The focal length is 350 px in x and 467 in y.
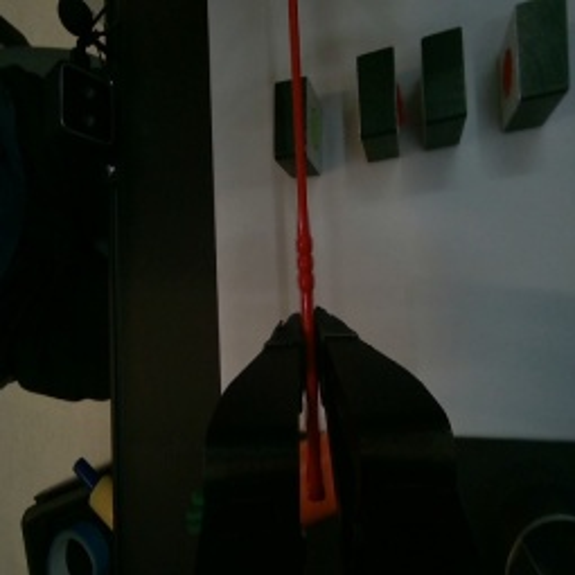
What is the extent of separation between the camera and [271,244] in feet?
0.835

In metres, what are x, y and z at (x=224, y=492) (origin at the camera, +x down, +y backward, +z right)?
(0.031, -0.070, -0.013)

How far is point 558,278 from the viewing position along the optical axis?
0.192m

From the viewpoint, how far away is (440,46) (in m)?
0.180

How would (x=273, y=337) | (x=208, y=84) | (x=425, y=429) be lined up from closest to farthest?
(x=425, y=429), (x=273, y=337), (x=208, y=84)

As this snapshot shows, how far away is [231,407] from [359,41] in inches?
8.81

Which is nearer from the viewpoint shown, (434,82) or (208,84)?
(434,82)

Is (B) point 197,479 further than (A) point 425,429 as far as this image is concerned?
Yes

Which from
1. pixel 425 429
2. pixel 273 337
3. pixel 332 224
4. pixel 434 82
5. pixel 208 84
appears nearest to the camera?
pixel 425 429

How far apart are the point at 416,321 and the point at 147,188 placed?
230mm

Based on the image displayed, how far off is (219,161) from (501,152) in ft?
0.629

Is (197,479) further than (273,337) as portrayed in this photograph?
Yes

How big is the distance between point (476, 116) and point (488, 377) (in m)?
0.117

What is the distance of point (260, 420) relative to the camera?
2.97 inches

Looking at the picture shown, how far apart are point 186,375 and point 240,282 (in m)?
0.072

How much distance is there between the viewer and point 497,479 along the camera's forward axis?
0.199 metres

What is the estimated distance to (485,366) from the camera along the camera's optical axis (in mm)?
203

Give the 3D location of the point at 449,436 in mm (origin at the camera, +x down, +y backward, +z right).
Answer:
(23, -72, 33)

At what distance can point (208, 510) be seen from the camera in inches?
2.75

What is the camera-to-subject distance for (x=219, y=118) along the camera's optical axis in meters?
0.276

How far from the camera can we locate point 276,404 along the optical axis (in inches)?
3.17

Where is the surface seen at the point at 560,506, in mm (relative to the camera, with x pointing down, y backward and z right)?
(89, -188, 148)

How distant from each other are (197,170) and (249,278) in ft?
0.269
